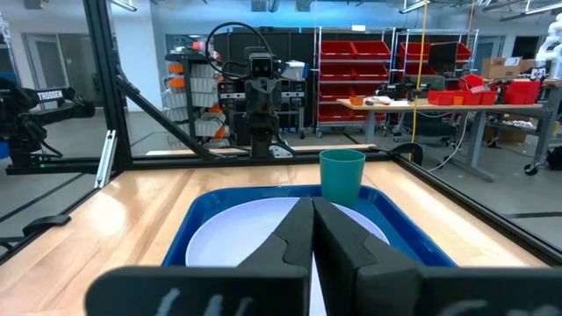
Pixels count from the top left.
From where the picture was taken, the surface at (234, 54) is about 3.6 meters away.
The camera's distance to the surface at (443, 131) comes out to 3.0 meters.
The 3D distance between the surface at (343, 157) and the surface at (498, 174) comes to 2.8 meters.
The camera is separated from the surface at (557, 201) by 2.1 meters.
